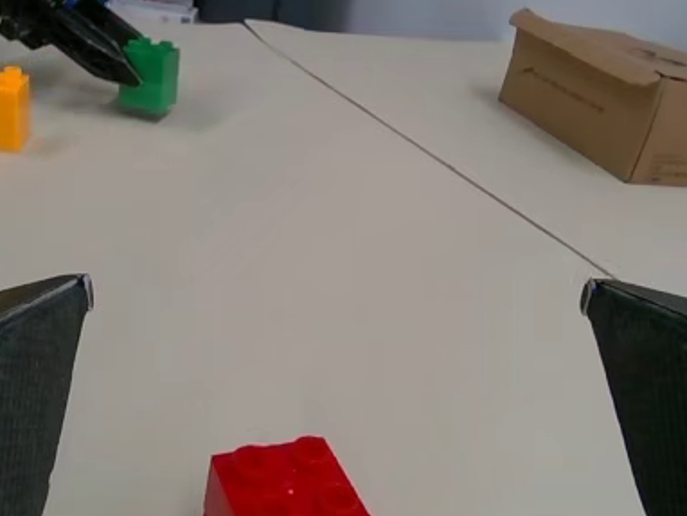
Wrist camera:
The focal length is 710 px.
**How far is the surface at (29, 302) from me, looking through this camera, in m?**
Roughly 0.079 metres.

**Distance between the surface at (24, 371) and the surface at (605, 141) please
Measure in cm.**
Roughly 57.9 centimetres.

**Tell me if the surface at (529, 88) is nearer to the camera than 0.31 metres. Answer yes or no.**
No.

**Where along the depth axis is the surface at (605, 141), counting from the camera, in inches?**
Roughly 23.2 inches.

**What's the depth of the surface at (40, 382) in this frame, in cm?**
Roughly 8.0 centimetres.

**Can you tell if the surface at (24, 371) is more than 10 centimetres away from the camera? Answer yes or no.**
No.

